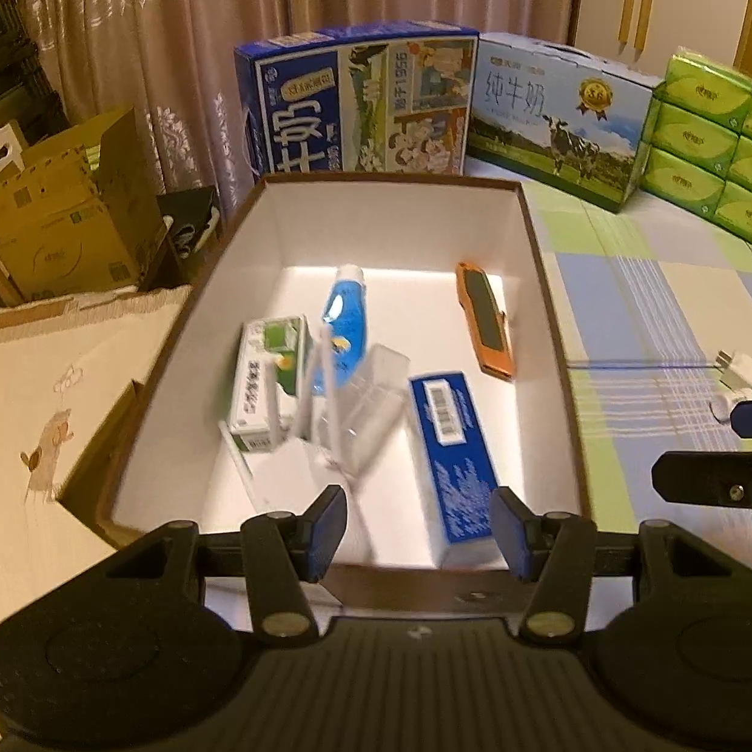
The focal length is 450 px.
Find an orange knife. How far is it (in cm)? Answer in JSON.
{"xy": [486, 322], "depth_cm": 40.5}
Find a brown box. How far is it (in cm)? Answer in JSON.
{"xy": [546, 317], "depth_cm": 28.0}
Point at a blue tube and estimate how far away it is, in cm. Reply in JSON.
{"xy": [343, 316], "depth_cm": 40.6}
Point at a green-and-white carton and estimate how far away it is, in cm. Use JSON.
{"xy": [267, 376], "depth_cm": 34.3}
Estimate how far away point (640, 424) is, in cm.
36.6
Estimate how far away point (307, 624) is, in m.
0.06
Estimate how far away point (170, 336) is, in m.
0.26
